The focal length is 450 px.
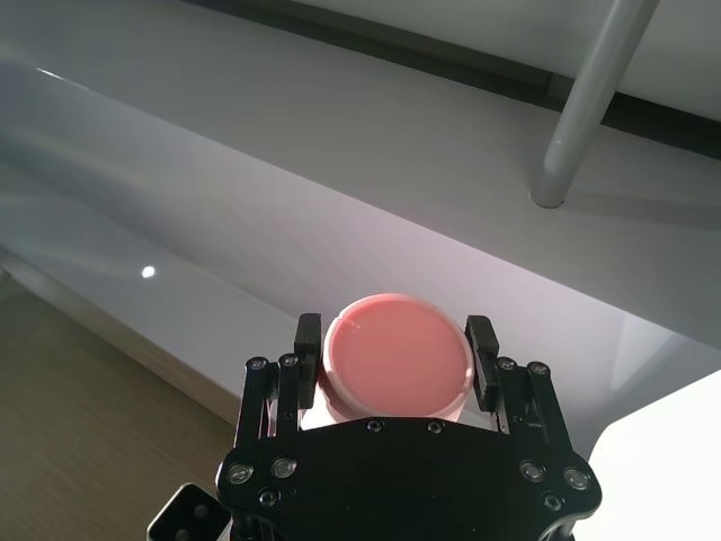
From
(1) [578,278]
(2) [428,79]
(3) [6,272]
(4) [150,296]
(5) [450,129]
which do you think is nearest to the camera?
(1) [578,278]

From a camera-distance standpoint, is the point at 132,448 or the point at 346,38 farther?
the point at 132,448

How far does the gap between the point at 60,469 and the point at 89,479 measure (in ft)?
0.265

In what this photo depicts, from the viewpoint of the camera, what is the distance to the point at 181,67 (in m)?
0.919

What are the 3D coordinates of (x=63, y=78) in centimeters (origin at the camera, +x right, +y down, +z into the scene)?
(-61.4, -40.4, 90.1)

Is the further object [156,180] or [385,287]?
[156,180]

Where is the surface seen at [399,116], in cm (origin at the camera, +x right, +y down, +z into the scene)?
(6.5, -28.7, 80.1)

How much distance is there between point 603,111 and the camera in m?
0.537

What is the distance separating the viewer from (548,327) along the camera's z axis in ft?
2.128

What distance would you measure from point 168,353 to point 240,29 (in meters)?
0.803

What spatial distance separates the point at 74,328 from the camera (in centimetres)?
127.6

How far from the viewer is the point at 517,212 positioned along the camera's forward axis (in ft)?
2.133

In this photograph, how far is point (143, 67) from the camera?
3.023ft

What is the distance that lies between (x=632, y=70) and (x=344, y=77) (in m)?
0.508

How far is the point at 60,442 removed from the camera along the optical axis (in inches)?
42.22

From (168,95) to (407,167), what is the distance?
1.647ft

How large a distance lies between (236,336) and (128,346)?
1.053ft

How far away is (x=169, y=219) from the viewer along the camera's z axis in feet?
3.697

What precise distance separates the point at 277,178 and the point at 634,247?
54.8cm

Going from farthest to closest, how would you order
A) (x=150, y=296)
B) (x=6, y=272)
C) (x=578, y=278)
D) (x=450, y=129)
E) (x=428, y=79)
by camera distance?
1. (x=6, y=272)
2. (x=150, y=296)
3. (x=428, y=79)
4. (x=450, y=129)
5. (x=578, y=278)

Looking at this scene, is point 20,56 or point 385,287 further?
point 20,56

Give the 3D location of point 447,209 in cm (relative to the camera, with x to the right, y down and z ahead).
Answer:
(12.5, -9.8, 65.4)

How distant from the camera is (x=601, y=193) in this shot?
0.677 metres
